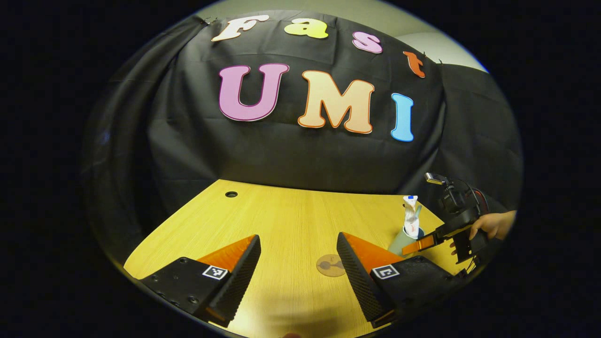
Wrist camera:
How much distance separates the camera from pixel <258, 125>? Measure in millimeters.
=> 607 mm.
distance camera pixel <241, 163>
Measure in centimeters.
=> 68.4 cm.
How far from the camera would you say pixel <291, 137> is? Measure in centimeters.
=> 64.2 cm.
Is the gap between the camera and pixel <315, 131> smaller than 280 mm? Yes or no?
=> No.
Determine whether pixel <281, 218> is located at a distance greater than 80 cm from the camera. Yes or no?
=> No.
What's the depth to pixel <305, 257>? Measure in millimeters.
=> 330 mm.
